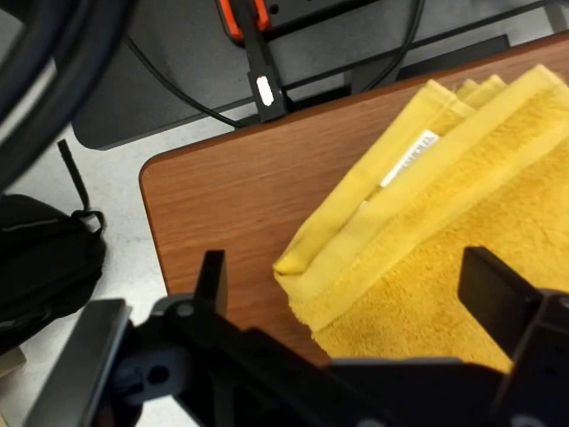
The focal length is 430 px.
The depth of pixel x=140, y=242 is 1.074 metres.
In the depth comparison of pixel x=63, y=263 and pixel x=242, y=195, the closer one is pixel x=242, y=195.
Comparing how far pixel x=105, y=236 and pixel x=259, y=408 are from the camera, the nearer is pixel x=259, y=408.
Between pixel x=144, y=395 and pixel x=259, y=408, the distance is 0.036 metres.
The direct distance between pixel x=105, y=236 and pixel x=140, y=242 works out to 0.093 metres.
Going straight from pixel x=63, y=263 to pixel x=242, y=195 covers 0.798 metres.
The camera is separated from pixel x=144, y=395 by 0.103 metres.
